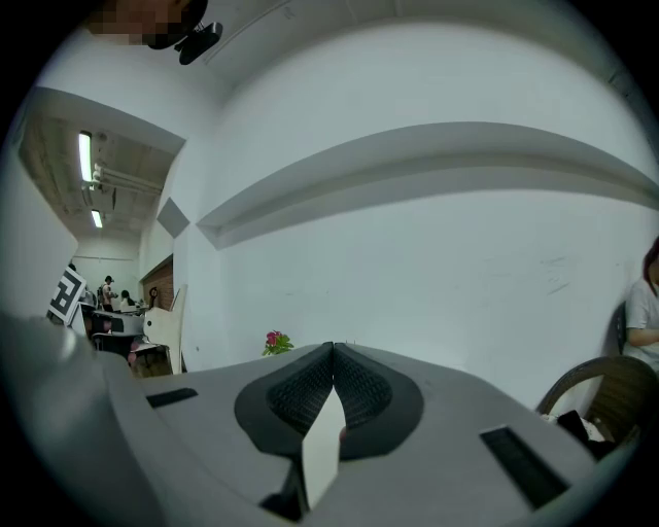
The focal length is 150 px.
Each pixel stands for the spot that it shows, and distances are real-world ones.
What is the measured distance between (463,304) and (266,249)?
80.7cm

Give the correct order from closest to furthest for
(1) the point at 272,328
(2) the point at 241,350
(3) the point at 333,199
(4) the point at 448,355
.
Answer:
1. (4) the point at 448,355
2. (3) the point at 333,199
3. (1) the point at 272,328
4. (2) the point at 241,350

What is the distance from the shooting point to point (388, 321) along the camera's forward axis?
481 mm

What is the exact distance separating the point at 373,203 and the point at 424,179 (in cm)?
20.3

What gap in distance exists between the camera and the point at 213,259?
85.0 cm

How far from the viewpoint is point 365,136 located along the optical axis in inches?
14.56

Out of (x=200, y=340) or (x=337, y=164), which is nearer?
(x=337, y=164)

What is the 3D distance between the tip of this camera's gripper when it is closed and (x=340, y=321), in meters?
0.464

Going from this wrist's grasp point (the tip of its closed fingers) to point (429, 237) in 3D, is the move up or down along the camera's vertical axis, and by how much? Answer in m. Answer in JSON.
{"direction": "up", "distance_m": 0.144}

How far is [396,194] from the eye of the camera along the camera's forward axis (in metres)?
0.488

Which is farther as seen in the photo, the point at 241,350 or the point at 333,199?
the point at 241,350

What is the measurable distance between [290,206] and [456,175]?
66.3 cm

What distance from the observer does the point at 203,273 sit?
785 mm

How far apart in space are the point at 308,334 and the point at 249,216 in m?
0.662

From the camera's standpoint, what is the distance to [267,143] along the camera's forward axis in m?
0.525

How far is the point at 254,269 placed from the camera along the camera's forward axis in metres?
0.723

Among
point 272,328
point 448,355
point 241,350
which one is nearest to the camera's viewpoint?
point 448,355

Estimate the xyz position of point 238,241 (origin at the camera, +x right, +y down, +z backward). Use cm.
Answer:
(-51.9, -13.6, -78.9)

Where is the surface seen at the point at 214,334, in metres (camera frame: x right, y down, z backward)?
(-0.722, 0.424, -0.786)

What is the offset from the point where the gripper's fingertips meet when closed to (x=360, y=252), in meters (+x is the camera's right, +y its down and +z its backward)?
(0.109, -0.097, -0.422)

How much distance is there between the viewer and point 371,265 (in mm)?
513

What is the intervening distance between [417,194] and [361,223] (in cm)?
21.9

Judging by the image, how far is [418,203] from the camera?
0.460m

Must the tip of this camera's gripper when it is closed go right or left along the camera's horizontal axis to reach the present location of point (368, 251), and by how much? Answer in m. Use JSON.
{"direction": "right", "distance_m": 0.132}

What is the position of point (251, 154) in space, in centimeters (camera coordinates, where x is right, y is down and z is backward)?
(-35.2, -49.0, -55.9)

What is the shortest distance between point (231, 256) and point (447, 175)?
1090mm

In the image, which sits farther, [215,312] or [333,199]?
[215,312]
